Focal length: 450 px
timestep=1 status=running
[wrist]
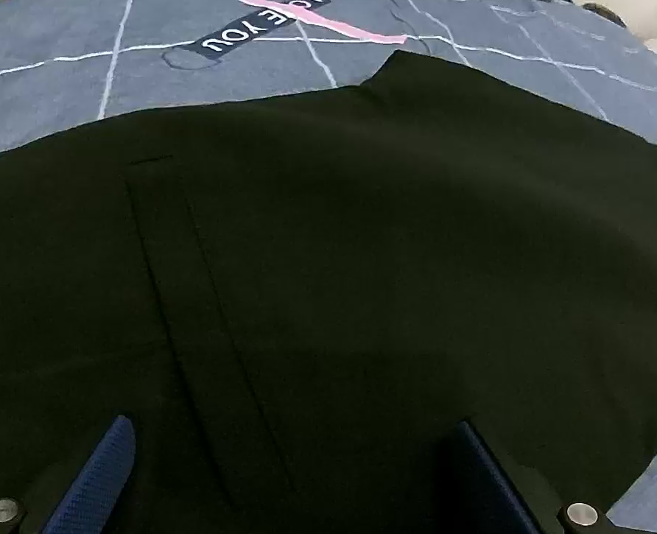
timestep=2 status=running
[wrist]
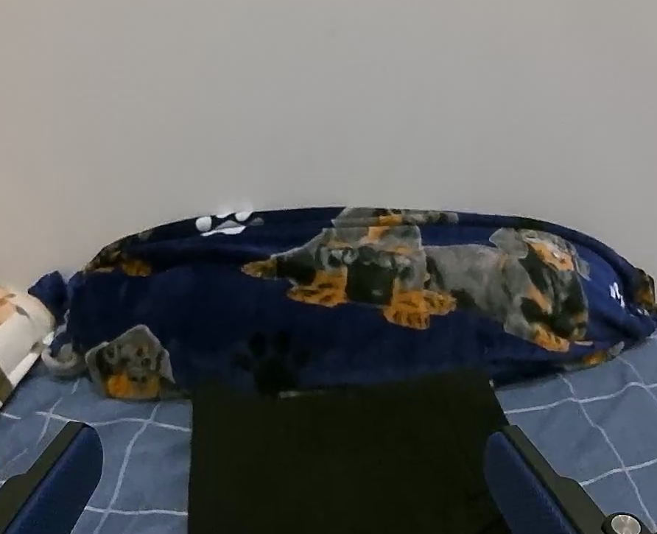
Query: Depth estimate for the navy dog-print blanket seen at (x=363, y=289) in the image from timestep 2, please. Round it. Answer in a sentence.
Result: That's 19 in.
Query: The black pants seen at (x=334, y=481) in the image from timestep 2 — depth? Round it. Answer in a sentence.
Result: It's 13 in away.
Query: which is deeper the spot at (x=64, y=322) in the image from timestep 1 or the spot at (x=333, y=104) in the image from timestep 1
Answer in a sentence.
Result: The spot at (x=333, y=104) in the image from timestep 1 lies farther out.
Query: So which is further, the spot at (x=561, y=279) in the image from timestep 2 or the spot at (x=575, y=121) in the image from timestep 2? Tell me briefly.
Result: the spot at (x=575, y=121) in the image from timestep 2
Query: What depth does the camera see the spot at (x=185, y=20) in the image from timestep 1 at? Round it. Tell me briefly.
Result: 11 in, roughly.
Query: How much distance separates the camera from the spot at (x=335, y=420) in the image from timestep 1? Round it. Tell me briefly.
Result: Maybe 4 in.
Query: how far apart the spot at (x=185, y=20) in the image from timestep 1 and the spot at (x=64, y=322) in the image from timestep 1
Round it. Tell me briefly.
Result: roughly 10 in
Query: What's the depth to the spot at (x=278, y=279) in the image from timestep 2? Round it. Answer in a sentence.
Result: The spot at (x=278, y=279) in the image from timestep 2 sits about 20 in away.
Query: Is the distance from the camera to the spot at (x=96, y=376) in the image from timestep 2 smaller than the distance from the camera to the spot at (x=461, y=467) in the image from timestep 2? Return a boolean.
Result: false
